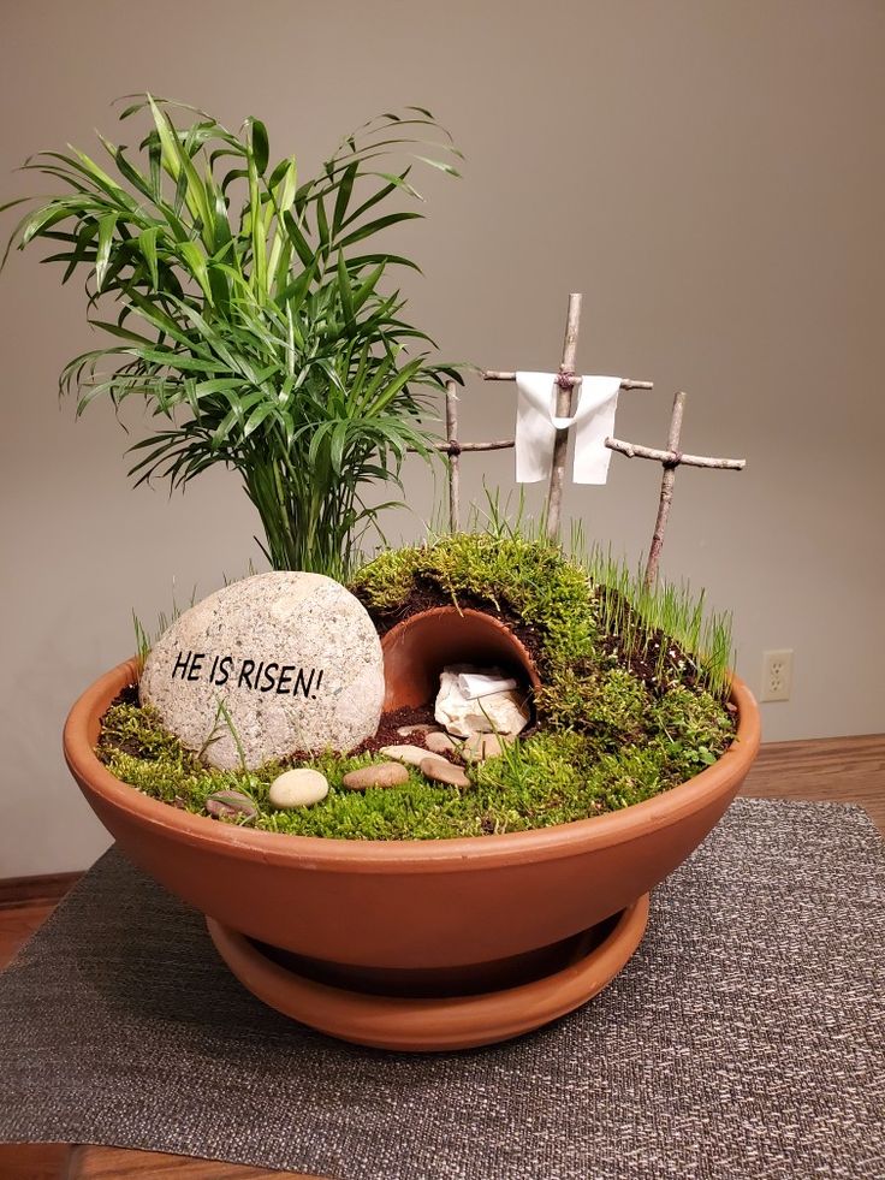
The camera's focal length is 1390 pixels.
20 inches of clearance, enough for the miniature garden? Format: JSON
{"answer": true}
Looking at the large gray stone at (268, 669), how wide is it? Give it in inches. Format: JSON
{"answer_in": 5.1}
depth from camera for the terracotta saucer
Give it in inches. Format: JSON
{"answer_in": 26.1}
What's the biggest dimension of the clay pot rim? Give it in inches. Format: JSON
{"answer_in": 11.4}
